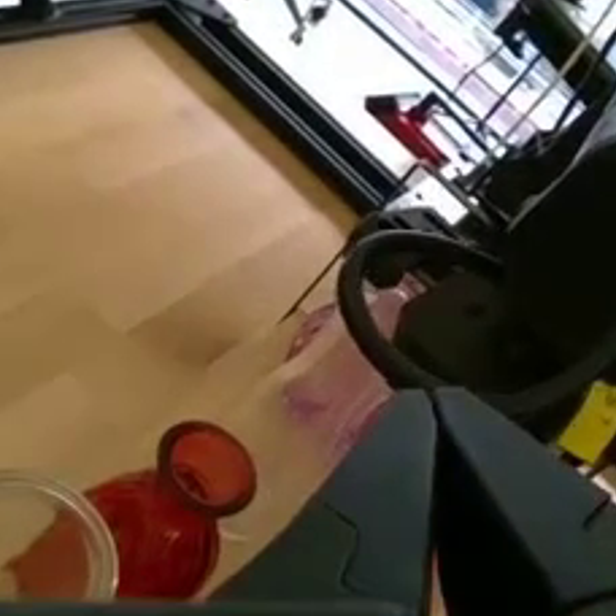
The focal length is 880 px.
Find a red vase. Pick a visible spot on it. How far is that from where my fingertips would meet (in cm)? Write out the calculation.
Where the fingertips would meet: at (424, 422), depth ≈ 11.0 cm
Red vase: at (163, 503), depth ≈ 30.3 cm
Ahead = object depth - fingertip depth = 30.3 - 11.0 = 19.3 cm
Right of the fingertips ≈ -7.2 cm
Down from the fingertips ≈ 6.2 cm
Total distance = sqrt(ahead^2 + right^2 + down^2) = sqrt(19.3^2 + (-7.2)^2 + 6.2^2) = 21.5 cm
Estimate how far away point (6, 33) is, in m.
0.649
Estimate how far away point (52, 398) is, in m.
0.466
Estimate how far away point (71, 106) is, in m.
0.648
